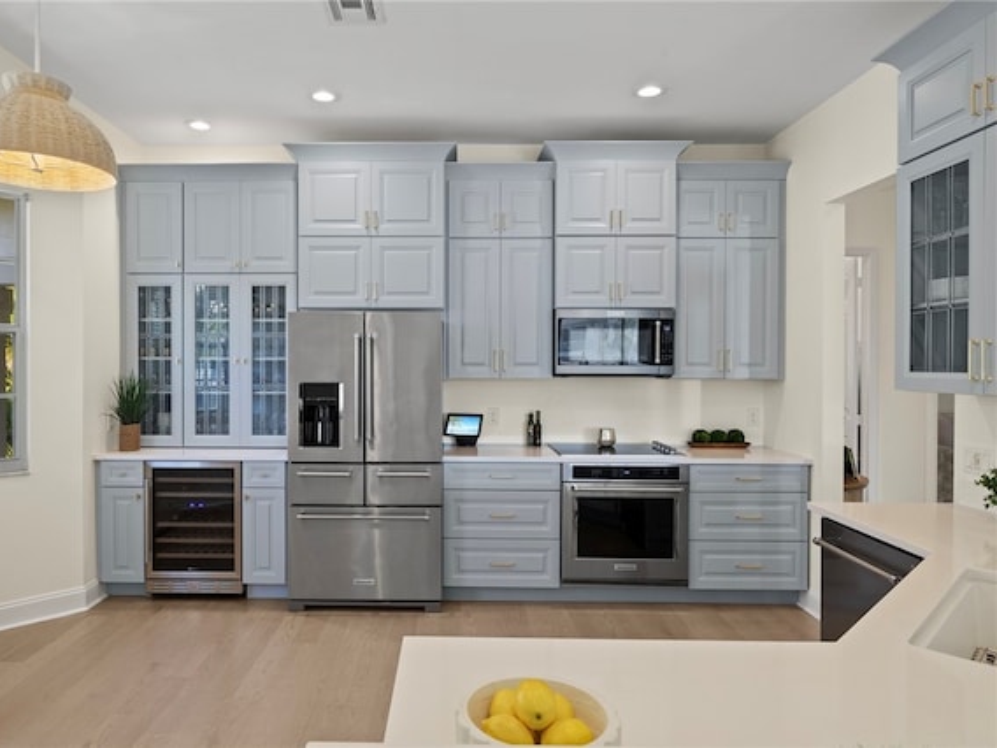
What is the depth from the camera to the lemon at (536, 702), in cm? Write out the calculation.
Edge pixels: (536, 679), (536, 731)
Real span across the line of sight ≈ 7.3 cm
Apparent span = 731 − 679 = 52 px
Focal length ≈ 690 px
Depth = focal length × real span / apparent span = 690 × 7.3 / 52 = 96.9 cm
